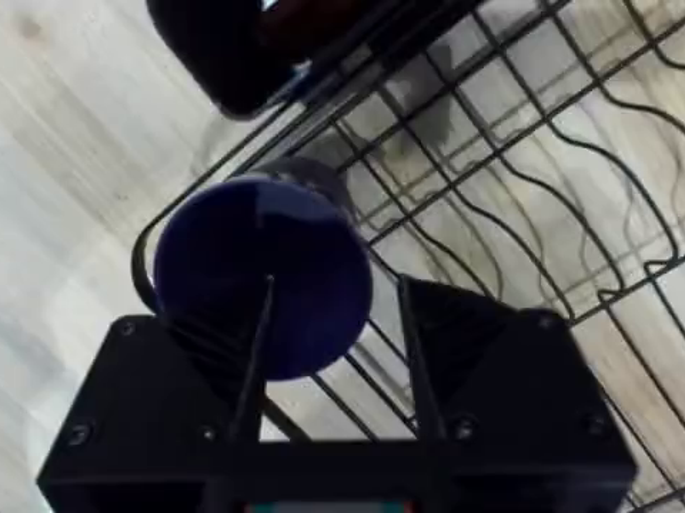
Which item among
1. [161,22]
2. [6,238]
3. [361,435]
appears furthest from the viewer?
[361,435]

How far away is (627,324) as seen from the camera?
0.318m

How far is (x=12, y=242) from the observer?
0.311 meters

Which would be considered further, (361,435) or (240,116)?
(361,435)

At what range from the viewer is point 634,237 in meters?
0.297

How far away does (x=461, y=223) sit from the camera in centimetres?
29.7

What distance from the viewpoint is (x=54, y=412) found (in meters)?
0.361

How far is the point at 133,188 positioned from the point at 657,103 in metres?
0.285

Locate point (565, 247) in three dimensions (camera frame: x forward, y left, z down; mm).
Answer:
(301, -127, -5)

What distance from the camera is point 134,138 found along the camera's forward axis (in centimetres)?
28.4

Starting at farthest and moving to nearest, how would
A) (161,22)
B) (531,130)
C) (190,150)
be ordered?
(190,150), (531,130), (161,22)

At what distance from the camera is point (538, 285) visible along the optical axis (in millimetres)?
311

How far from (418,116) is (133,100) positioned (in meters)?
0.153

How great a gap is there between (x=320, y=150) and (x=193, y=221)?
0.118 metres

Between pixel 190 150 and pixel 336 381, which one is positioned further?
pixel 336 381

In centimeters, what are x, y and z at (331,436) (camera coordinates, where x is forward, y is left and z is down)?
(36.0, 0.8, 12.4)

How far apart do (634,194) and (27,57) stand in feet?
1.094

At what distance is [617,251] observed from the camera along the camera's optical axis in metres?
0.301

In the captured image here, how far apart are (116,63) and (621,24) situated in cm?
25.5

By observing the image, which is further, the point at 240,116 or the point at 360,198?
the point at 360,198

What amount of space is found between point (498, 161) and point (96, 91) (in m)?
0.220

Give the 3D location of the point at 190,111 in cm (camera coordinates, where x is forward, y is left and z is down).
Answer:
(27.8, 8.2, -7.8)

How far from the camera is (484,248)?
30.2 cm
